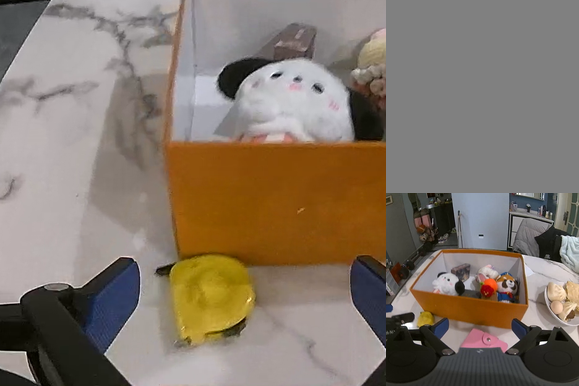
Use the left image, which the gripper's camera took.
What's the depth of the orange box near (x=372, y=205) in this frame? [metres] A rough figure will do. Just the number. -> 0.24
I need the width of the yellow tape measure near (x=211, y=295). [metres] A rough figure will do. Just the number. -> 0.05
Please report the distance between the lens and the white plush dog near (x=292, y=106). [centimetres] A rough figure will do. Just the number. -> 28
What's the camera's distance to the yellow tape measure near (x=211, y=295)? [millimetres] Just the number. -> 250
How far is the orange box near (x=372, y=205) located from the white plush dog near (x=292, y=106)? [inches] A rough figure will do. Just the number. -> 3
